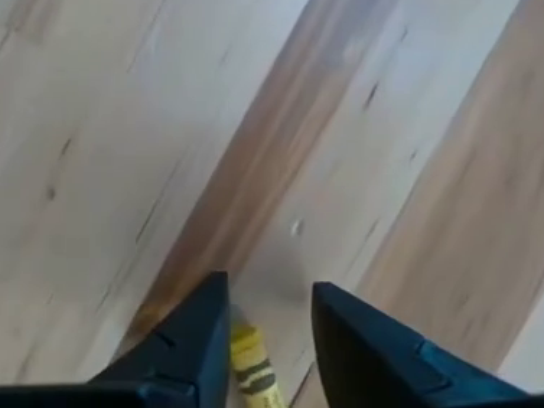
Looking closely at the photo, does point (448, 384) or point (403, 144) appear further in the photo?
point (403, 144)

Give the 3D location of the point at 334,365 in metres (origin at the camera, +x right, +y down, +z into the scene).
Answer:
(0.012, 0.031, 0.090)

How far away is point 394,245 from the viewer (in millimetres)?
116

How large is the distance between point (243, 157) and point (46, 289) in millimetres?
55

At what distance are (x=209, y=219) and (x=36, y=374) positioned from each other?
5.5cm

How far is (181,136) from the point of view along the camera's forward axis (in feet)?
0.349

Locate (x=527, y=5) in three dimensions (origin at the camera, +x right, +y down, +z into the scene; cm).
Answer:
(6.0, -4.7, 11.6)

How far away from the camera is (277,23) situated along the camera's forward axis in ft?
0.354

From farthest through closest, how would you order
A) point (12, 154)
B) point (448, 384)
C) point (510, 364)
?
point (510, 364)
point (12, 154)
point (448, 384)

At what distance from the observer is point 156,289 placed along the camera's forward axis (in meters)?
0.108

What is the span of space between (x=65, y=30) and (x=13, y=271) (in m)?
0.056

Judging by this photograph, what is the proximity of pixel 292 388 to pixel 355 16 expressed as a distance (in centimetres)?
9.0

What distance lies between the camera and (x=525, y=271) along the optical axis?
12.1 cm

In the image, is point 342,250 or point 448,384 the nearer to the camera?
point 448,384

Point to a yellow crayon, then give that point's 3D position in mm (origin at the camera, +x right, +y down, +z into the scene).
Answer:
(261, 388), at (-3, 44, 111)

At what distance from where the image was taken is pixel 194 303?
87mm

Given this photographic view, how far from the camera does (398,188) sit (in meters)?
0.115

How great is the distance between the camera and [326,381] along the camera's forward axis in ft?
0.308
